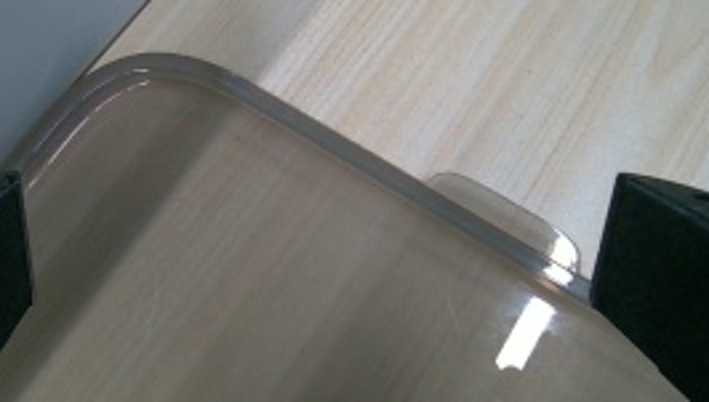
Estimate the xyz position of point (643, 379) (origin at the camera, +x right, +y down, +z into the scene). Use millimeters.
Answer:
(70, 44, 153)

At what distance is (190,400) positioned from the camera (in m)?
0.137

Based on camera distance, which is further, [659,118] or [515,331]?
[659,118]

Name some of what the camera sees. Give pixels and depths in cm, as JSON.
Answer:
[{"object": "lid", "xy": [267, 312], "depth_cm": 14.6}]

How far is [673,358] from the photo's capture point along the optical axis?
8.5 centimetres

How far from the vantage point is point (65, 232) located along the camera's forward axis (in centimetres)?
14.5

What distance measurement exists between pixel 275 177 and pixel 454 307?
0.058m

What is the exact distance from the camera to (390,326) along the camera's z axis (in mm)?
149

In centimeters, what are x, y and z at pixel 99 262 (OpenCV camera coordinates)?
(-6.7, 1.6, 14.4)

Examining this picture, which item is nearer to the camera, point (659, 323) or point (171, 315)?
point (659, 323)

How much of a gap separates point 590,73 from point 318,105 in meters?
0.081

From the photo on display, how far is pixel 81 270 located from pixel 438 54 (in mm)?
119

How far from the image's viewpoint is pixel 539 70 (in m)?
0.180

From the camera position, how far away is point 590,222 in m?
0.166

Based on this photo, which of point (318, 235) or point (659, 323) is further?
point (318, 235)

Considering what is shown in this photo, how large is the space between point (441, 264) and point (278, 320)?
0.045 m

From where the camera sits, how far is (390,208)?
159 millimetres

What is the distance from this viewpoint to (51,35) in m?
0.132
